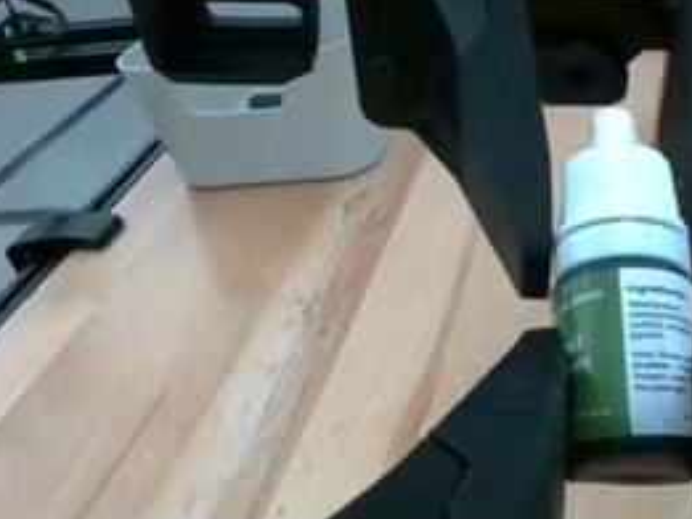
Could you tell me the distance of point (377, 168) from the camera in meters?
0.509

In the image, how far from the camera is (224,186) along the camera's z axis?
0.530 meters

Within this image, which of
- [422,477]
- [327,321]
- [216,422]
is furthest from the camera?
[327,321]

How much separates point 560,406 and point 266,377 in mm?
305

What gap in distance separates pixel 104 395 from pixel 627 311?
33.5 cm

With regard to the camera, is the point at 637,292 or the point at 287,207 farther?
the point at 287,207

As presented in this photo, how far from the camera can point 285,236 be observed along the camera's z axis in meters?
0.472

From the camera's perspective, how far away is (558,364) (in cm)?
9.2

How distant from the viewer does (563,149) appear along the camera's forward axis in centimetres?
47.6

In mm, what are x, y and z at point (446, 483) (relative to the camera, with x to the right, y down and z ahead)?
(8, 17, 67)

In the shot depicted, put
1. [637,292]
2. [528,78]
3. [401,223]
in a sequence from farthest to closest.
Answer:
1. [401,223]
2. [528,78]
3. [637,292]

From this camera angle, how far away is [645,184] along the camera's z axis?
11.0 cm

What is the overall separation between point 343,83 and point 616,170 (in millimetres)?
368

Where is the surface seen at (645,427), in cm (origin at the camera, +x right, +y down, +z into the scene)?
(3.4, 1.9, 9.3)

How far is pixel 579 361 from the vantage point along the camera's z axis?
10.0 centimetres

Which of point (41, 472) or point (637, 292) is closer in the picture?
point (637, 292)

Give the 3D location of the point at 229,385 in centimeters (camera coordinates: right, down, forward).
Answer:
(-4.7, 5.3, 38.4)

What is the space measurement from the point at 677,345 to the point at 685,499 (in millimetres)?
199

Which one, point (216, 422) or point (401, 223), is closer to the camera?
point (216, 422)

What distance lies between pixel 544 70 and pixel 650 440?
116mm

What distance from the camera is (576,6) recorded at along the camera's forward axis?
0.171 meters

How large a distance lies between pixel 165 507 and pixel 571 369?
0.868 ft

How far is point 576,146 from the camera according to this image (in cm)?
47.5
